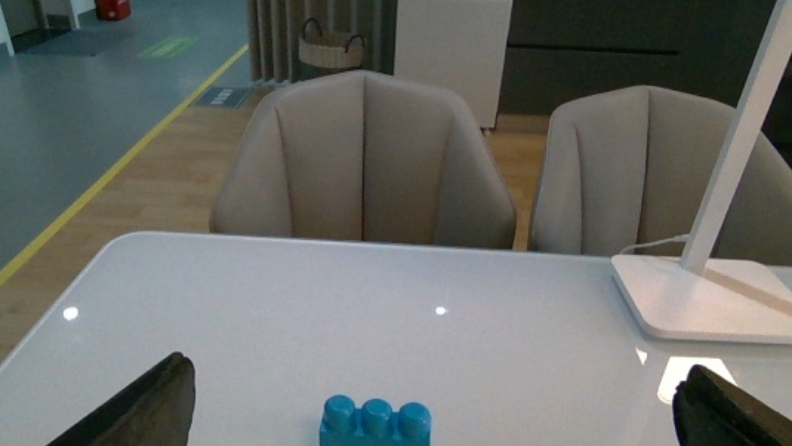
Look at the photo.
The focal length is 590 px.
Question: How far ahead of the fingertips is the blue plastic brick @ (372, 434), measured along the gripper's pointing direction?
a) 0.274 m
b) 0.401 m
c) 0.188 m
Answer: a)

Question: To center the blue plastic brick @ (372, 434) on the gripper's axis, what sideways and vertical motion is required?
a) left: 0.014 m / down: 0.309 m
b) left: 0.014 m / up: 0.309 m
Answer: a)

